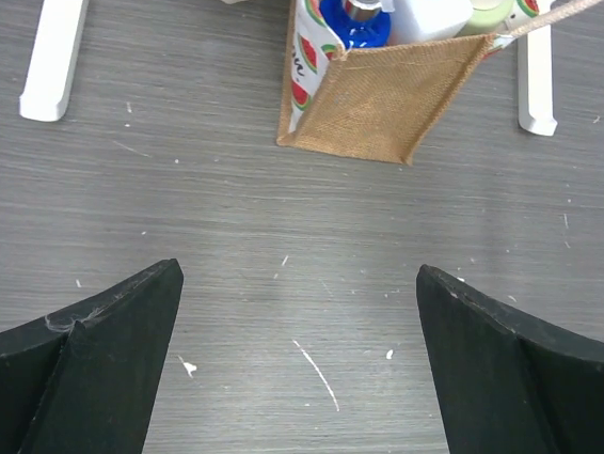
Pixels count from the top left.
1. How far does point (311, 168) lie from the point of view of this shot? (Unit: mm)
About 417 mm.
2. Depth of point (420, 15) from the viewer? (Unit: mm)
About 277 mm.
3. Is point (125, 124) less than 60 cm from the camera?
Yes.
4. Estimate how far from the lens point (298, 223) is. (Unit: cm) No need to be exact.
About 41 cm.
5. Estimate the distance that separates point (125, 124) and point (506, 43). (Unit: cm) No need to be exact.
About 34 cm.
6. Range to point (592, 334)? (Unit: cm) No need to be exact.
About 46 cm.
